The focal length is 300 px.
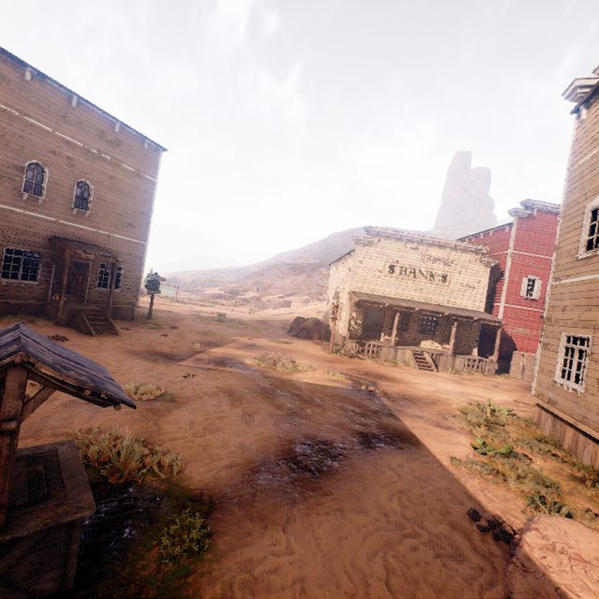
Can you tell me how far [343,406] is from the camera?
940cm

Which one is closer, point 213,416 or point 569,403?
point 213,416

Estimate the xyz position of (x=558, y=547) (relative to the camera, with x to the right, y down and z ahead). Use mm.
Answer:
(3544, 3390, 4102)

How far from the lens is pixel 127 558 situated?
3322 millimetres

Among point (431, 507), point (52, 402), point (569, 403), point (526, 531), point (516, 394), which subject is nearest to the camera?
point (526, 531)

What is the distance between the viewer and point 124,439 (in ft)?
17.4

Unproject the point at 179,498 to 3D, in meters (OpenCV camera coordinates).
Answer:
(-1.75, 2.90, 4.37)

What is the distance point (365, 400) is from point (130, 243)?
53.0 feet

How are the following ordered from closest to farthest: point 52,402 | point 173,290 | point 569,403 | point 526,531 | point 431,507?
point 526,531 < point 431,507 < point 52,402 < point 569,403 < point 173,290

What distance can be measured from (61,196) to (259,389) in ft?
45.9

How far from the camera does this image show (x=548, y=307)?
34.5 feet

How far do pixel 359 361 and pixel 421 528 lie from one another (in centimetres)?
1328

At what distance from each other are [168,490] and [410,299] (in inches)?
789

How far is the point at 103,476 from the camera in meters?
4.57

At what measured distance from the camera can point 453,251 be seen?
21812 mm

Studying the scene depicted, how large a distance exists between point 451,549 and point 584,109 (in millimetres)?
13722

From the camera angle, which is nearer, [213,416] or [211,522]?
[211,522]

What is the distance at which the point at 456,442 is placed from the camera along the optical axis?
799 cm

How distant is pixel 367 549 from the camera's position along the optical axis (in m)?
3.96

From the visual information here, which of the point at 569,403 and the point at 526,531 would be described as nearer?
the point at 526,531

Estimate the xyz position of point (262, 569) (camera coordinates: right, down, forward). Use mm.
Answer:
(-423, 3090, 3428)

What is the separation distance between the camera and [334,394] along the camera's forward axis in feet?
34.6

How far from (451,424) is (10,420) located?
33.8 feet
